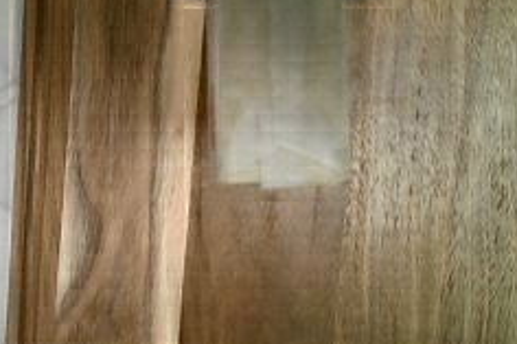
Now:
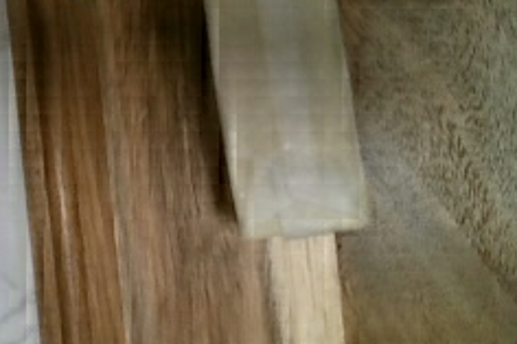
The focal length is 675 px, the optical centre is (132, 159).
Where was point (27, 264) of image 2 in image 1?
[18, 56]
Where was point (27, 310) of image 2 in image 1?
[13, 86]
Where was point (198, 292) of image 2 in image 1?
[118, 80]
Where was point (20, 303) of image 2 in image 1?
[9, 82]
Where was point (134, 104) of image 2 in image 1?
out of view
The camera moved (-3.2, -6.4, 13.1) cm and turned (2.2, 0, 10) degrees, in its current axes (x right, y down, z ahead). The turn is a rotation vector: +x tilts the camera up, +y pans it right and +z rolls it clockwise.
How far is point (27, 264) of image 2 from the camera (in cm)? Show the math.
In image 1: (18, 56)
Lens distortion: small
Corrected for the turn = (18, 56) rotated by (-2.2, 0, -10) degrees = (5, 103)
Shift in y = 103 - 264 = -161 px
Pixels from centre = 103 - 159 = -56 px
Depth = (focal length * move down - pixels from centre * move ahead) / shift = (675 * (-6.4) - (-56) * 13.1) / (-161) = (-4320 - (-733.6)) / (-161) = -3586.4 / (-161) = 22.3 cm
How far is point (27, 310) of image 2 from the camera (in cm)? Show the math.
In image 1: (13, 86)
Lens distortion: small
Corrected for the turn = (13, 86) rotated by (-2.2, 0, -10) degrees = (5, 134)
Shift in y = 134 - 310 = -176 px
Pixels from centre = 134 - 159 = -25 px
Depth = (focal length * move down - pixels from centre * move ahead) / shift = (675 * (-6.4) - (-25) * 13.1) / (-176) = (-4320 - (-327.5)) / (-176) = -3992.5 / (-176) = 22.7 cm
